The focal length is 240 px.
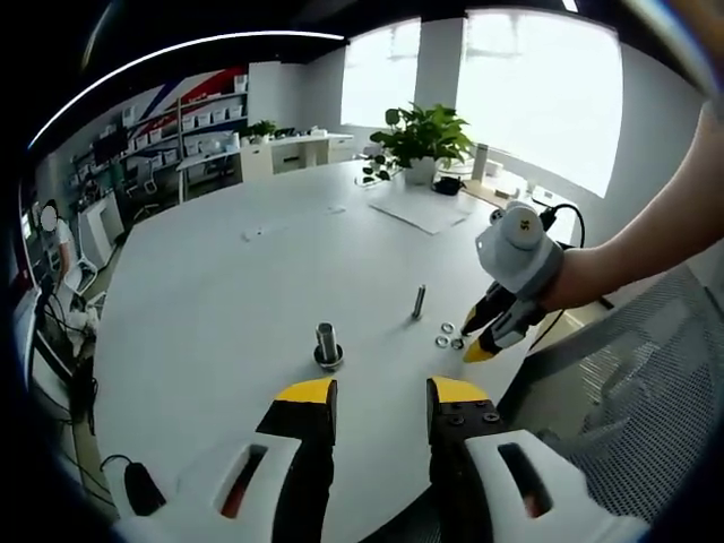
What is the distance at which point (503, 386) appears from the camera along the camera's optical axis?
10.33 inches

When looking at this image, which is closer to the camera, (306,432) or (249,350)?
(306,432)

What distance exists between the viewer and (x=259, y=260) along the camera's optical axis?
450 millimetres

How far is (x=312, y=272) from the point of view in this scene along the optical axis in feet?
1.420

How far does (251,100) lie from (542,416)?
5882 millimetres

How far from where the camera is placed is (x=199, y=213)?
65.7cm

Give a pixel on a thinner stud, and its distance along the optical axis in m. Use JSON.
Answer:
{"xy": [420, 302], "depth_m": 0.337}

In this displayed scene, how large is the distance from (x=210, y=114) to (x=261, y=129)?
7.612 ft

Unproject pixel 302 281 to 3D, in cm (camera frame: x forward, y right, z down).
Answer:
(41.1, -13.4, 1.0)

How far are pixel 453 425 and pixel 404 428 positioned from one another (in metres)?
0.192

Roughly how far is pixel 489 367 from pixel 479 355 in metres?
0.052

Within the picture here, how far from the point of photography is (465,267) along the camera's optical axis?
476 mm

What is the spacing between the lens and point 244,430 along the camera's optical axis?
0.643 ft

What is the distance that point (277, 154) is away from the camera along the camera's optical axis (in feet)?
13.671

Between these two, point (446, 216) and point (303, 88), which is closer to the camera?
point (446, 216)

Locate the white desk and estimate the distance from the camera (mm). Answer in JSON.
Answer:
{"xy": [226, 294], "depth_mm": 364}

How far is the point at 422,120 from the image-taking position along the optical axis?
814 millimetres

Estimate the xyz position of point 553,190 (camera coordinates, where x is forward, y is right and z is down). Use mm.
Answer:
(1860, 1798, -867)

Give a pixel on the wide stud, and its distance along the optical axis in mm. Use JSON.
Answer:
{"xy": [327, 345], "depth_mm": 253}

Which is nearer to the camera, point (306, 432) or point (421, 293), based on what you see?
point (306, 432)
